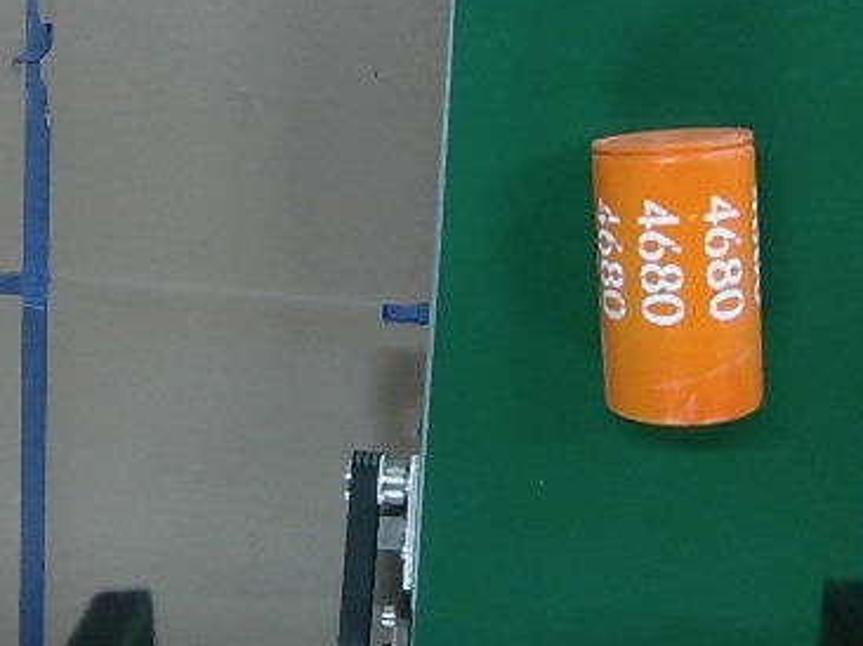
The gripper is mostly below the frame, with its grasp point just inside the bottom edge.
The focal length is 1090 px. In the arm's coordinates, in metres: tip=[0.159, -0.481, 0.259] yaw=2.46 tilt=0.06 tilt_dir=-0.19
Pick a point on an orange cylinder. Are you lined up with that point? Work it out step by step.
Orange cylinder: pixel (675, 192)
Going straight down, the gripper lands at: (474, 327)
Gap right in the image ~ 0.057 m
Gap up in the image ~ 0.045 m
Image right, in the arm's axes = (cos(yaw), sin(yaw)) = (cos(2.46), sin(2.46)) = (-0.777, 0.630)
Image up, in the arm's axes = (-sin(yaw), cos(yaw)) = (-0.630, -0.777)
Move = gap right * image right + gap up * image up = 0.057 * (-0.777, 0.630) + 0.045 * (-0.630, -0.777) = (-0.073, 0.001) m
Goal = tip + move = (0.159, -0.481) + (-0.073, 0.001) = (0.086, -0.480) m
Length of the move = sqrt((-0.073)**2 + 0.001**2) = 0.073 m
Lined up (within 0.02 m)? 0.073 >= 0.02, so no
